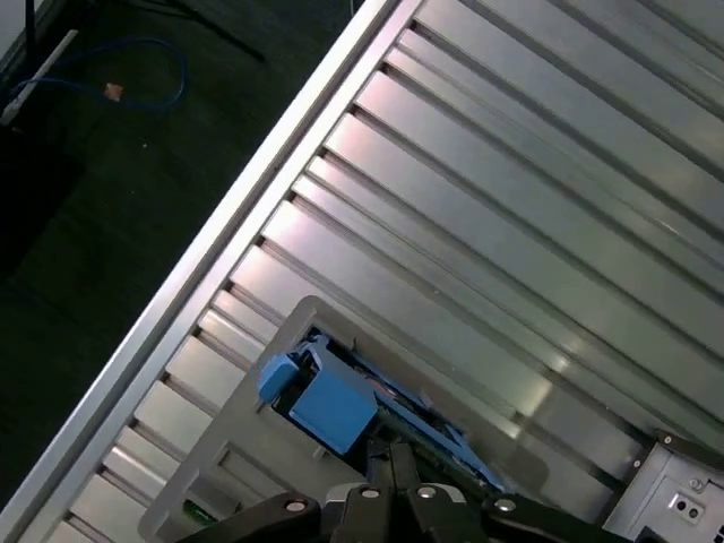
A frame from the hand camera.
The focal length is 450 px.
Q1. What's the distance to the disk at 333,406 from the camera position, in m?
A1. roughly 0.164 metres

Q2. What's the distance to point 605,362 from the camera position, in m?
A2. roughly 0.328 metres

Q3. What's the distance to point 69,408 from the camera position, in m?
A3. roughly 1.116 metres

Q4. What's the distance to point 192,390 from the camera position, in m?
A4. roughly 0.320 metres

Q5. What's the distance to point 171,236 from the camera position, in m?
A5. roughly 1.132 metres

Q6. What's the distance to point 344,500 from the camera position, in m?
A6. roughly 0.108 metres

